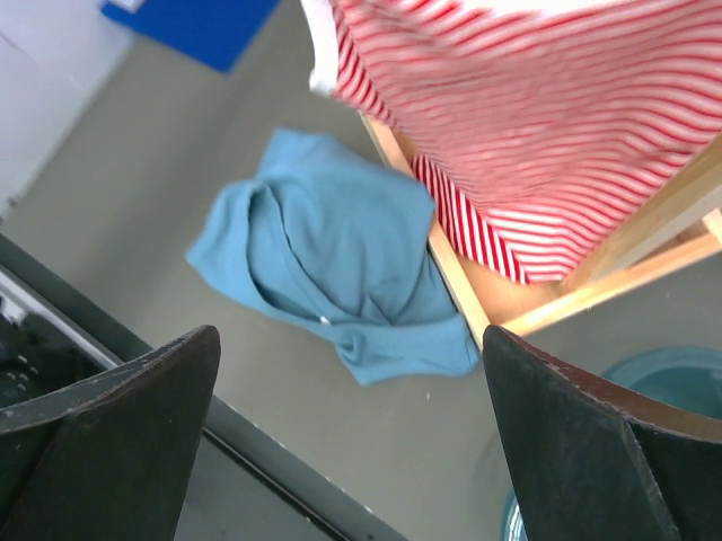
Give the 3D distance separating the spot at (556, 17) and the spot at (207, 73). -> 51.3 centimetres
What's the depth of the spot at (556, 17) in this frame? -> 20.7 centimetres
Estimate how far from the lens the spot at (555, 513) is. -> 9.6 centimetres
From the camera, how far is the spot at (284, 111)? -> 55.5 centimetres
